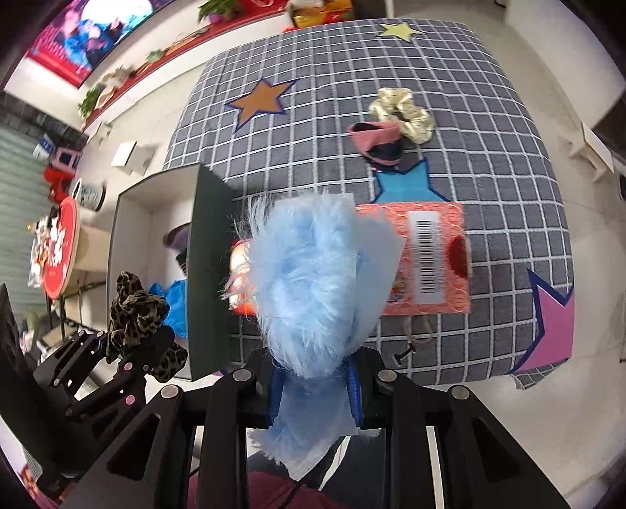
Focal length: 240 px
From the camera's viewpoint, the closer of pixel (x=333, y=236) and pixel (x=362, y=388) is pixel (x=362, y=388).
Pixel (x=275, y=171) is at a depth of 35.0 cm.
The camera is separated from pixel (x=400, y=200) by 29.9 cm.
The distance from the camera to pixel (x=497, y=363) exceeds that to pixel (x=263, y=403) by 16.4 cm.
